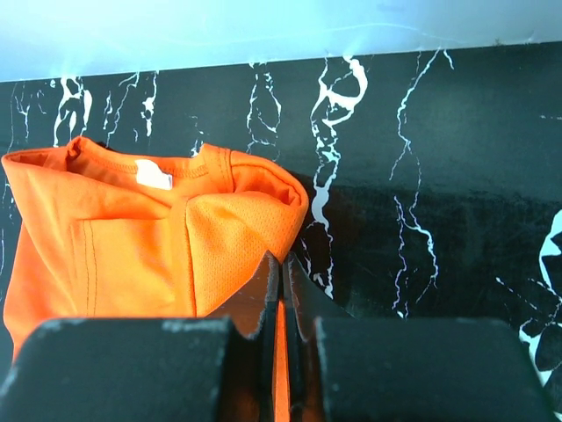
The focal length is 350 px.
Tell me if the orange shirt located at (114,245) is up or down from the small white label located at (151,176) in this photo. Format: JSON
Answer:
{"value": "down"}
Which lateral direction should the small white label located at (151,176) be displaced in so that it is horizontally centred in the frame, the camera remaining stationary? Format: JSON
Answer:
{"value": "right"}
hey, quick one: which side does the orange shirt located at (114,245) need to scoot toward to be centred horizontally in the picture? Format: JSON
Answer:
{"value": "right"}
